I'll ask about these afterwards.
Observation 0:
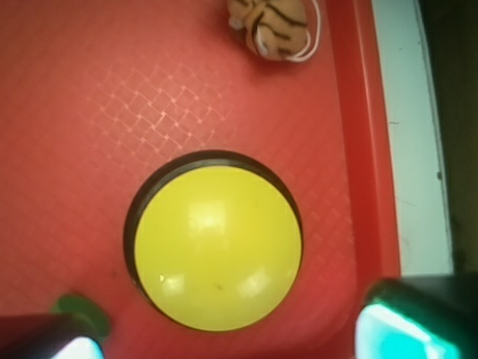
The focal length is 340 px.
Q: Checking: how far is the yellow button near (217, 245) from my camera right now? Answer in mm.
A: 135 millimeters
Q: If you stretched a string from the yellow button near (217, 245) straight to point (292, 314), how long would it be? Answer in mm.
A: 75 millimeters
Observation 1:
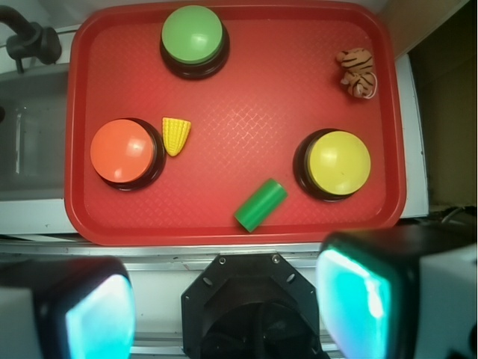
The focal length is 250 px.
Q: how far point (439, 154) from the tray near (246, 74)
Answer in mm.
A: 266 millimeters
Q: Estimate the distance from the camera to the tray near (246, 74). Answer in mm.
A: 307 millimeters
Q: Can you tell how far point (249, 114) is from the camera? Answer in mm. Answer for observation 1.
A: 303 millimeters
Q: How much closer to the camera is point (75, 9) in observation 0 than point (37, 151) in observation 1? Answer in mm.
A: 127 millimeters
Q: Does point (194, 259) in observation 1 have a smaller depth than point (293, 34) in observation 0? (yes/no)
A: no
